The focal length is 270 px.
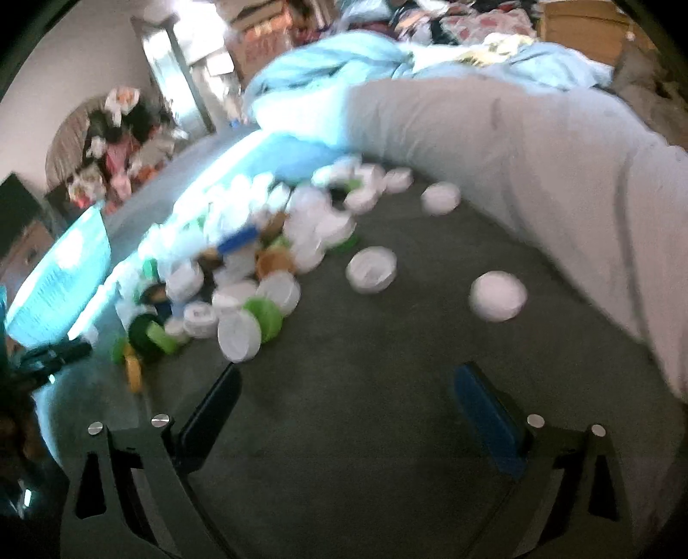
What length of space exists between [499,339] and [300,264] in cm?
14.8

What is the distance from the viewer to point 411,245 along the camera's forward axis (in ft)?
0.624

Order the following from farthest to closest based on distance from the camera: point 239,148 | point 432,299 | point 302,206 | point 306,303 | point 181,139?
point 181,139
point 239,148
point 302,206
point 306,303
point 432,299

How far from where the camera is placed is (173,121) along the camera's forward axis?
60.64 inches

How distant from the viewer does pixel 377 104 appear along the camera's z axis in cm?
26.9

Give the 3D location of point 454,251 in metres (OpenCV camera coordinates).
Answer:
(0.079, -0.028, 0.175)

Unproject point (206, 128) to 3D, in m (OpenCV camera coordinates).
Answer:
(-1.496, -1.780, 2.207)

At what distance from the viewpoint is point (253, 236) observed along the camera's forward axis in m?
0.209

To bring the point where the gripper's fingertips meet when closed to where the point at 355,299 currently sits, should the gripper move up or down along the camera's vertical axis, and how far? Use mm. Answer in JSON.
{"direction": "up", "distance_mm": 31}

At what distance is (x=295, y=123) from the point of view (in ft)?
1.613

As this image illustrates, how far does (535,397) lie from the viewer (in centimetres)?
9.6

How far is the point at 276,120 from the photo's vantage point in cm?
57.7

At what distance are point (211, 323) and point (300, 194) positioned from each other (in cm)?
15.0

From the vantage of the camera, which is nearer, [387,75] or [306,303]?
[306,303]

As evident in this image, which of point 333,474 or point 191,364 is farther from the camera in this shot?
point 191,364

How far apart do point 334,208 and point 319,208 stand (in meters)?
0.027

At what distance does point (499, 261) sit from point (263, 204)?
0.695ft

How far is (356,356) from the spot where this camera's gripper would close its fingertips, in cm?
1.3

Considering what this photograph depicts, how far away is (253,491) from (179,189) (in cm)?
64.0

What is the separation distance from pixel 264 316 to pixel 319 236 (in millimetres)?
79

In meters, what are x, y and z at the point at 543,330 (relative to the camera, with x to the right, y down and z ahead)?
(0.114, 0.023, 0.117)

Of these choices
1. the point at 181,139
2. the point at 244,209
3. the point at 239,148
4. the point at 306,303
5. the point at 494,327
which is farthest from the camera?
the point at 181,139

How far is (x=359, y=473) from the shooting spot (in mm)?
98

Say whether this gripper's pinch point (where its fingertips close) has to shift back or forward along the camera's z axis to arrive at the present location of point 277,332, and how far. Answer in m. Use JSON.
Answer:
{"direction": "forward", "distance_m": 0.031}

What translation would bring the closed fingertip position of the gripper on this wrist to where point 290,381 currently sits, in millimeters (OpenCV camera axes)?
(-30, 14, 10)

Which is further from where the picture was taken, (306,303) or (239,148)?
(239,148)

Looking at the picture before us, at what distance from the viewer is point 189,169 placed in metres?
0.660
